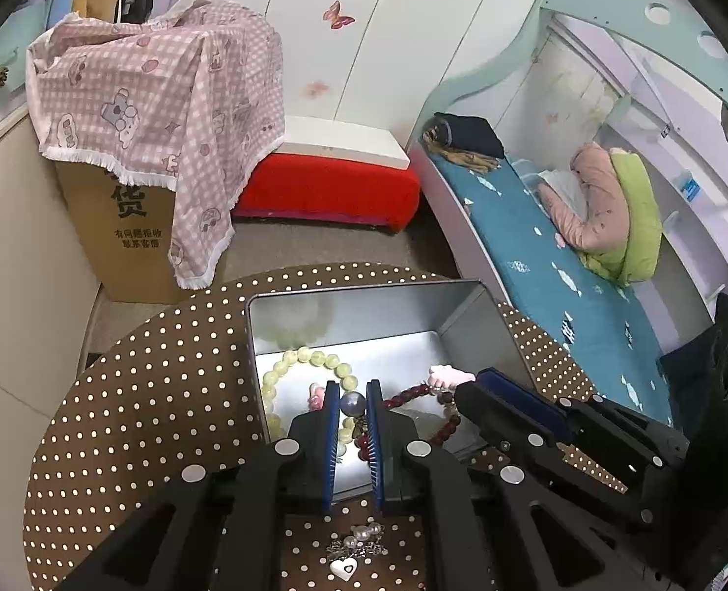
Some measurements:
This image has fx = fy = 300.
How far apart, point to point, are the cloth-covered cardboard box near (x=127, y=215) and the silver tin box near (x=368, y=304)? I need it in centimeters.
76.8 cm
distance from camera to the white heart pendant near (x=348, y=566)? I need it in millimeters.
119 mm
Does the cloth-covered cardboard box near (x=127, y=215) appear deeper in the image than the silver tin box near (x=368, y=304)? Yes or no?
yes
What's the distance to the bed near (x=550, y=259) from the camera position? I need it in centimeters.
98.3 cm
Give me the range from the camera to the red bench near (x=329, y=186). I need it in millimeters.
1108 mm
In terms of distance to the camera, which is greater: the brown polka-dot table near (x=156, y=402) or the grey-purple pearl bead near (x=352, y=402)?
the brown polka-dot table
